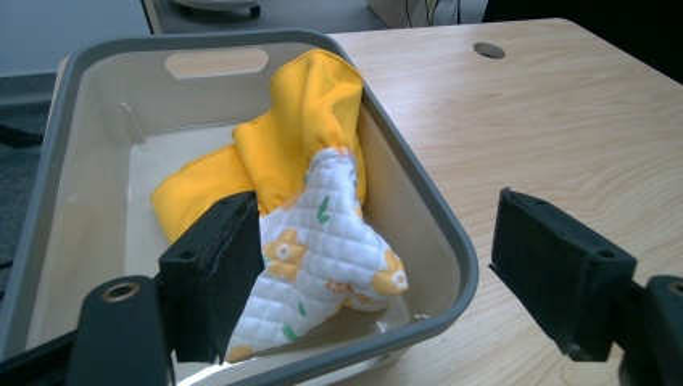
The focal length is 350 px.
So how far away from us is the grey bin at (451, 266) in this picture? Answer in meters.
0.181 m
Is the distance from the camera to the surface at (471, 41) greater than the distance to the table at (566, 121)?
yes
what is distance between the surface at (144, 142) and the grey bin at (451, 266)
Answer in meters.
0.278 m
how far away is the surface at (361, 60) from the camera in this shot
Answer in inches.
18.0 in
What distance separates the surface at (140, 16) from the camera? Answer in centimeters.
117.9 cm
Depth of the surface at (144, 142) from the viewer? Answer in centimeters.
30.9 cm
